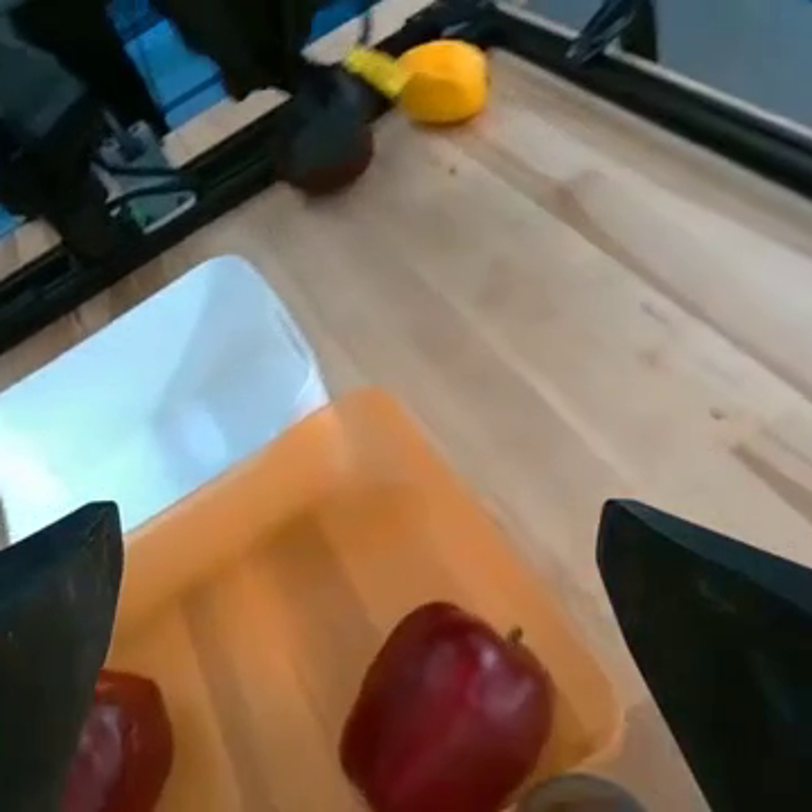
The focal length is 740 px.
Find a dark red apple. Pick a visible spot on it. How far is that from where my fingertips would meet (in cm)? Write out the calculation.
Where the fingertips would meet: pixel (382, 533), depth ≈ 10.9 cm
Dark red apple: pixel (445, 729), depth ≈ 24.6 cm
Forward = object depth − fingertip depth = 24.6 − 10.9 = 13.7 cm
Right of the fingertips ≈ 3.5 cm
Down from the fingertips ≈ 8.9 cm
Distance = √(forward² + right² + down²) = √(13.7² + 3.5² + 8.9²) = 16.7 cm
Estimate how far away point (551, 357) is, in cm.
39.9
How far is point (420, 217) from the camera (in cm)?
51.3
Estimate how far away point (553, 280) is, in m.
0.432
